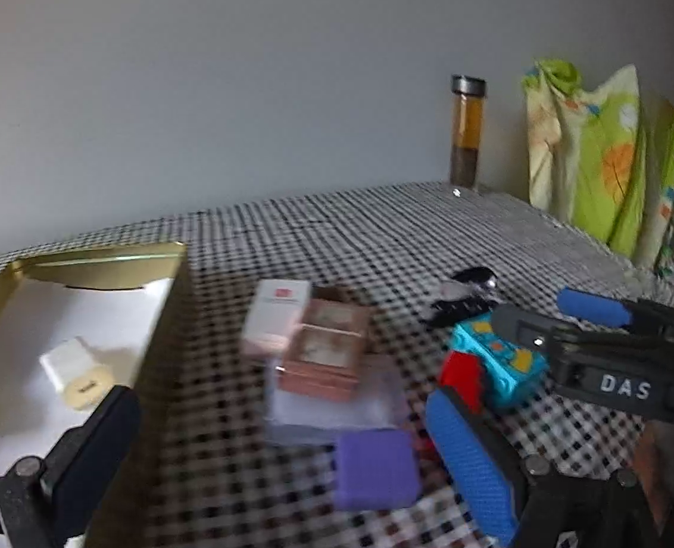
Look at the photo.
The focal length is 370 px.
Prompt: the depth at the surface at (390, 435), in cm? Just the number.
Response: 17.2

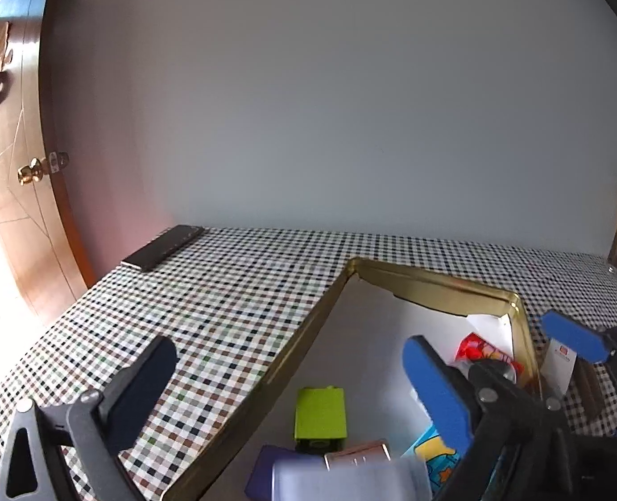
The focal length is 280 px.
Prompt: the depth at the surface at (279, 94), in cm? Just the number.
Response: 40.0

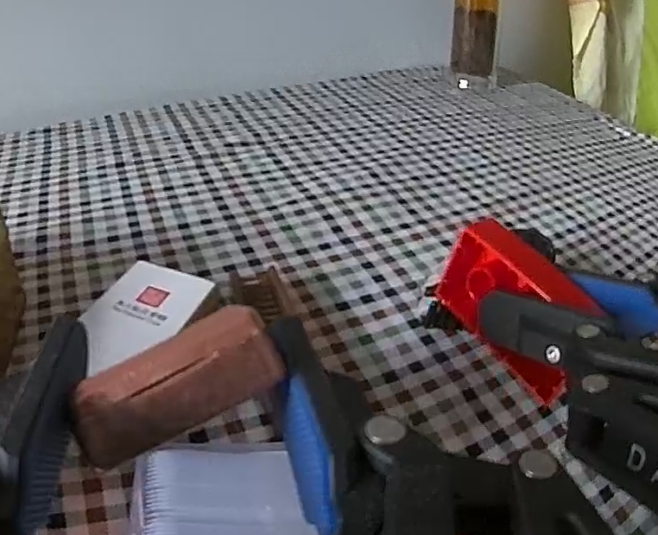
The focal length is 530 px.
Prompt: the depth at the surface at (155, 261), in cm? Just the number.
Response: 26.7

